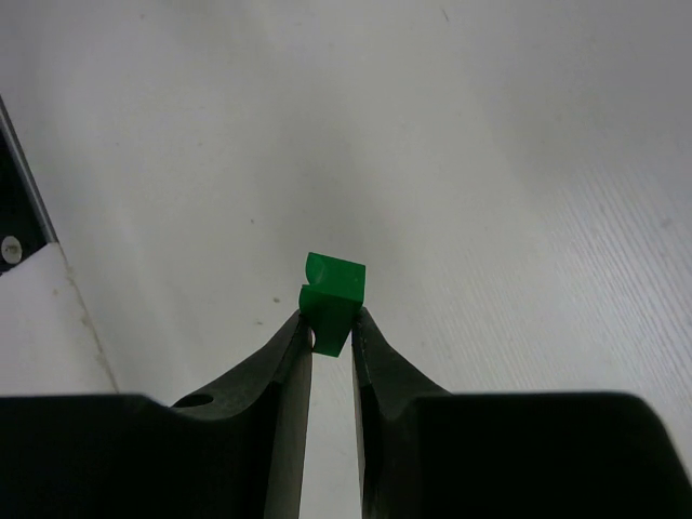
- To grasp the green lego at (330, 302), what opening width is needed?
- It measures about 1.8 cm.
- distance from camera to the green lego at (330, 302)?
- Maybe 12.9 cm.
